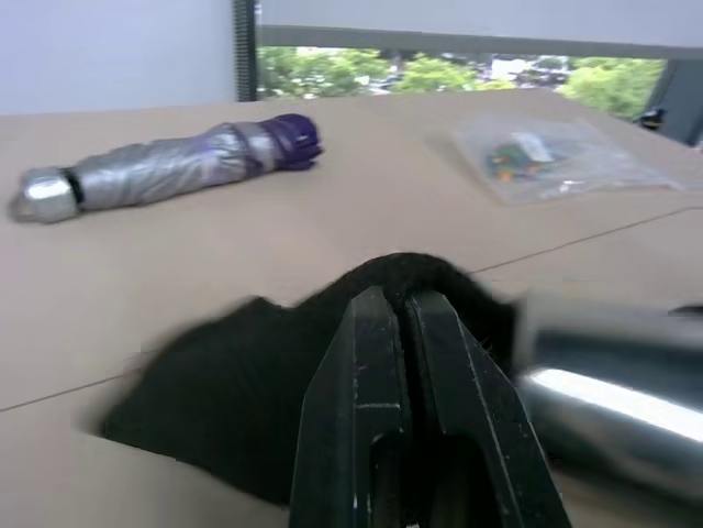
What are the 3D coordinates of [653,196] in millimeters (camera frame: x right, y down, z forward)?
(303, -70, 419)

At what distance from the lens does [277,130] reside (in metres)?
0.36

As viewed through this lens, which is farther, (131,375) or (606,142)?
(606,142)

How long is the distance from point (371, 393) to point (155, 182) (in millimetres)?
280

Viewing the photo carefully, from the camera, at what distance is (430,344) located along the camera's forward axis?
0.07 m

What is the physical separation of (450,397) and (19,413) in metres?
0.18

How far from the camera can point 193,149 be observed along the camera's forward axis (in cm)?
31.5

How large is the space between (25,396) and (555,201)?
401mm

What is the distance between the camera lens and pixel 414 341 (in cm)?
7.1

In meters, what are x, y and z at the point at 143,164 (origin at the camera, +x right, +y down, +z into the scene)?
(-0.138, -0.069, 0.290)

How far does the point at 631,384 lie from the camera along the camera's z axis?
0.319 feet

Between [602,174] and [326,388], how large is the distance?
1.539 ft

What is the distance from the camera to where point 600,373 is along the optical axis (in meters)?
0.10

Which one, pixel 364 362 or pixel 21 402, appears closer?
pixel 364 362

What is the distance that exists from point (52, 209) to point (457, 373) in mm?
293

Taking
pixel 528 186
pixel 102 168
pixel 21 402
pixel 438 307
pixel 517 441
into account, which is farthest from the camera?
pixel 528 186

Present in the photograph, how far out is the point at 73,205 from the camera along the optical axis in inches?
10.72

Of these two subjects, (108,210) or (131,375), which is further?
(108,210)

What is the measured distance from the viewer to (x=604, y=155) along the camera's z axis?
18.50 inches

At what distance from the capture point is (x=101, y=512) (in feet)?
0.46

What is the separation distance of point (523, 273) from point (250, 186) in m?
0.22

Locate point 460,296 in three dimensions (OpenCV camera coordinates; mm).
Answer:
(28, 7, 105)

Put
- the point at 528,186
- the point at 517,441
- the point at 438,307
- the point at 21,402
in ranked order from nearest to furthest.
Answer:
the point at 517,441 < the point at 438,307 < the point at 21,402 < the point at 528,186
